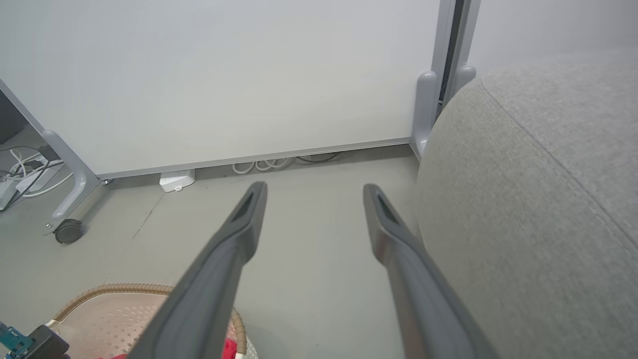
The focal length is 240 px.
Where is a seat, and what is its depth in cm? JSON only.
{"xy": [538, 199], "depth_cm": 15.5}
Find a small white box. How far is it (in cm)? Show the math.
Location: (176, 180)
Edge pixels: (159, 183), (194, 179)
Span in pixels = √((194 − 159)² + (183 − 179)²) = 35 px
Physical span ≈ 9.8 cm
Depth = focal length × physical span / span in pixels = 240 × 9.8 / 35 = 67.2 cm
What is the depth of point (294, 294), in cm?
45.1
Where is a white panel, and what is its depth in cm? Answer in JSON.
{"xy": [224, 75], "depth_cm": 51.5}
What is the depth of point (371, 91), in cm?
54.0
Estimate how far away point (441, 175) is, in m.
0.283
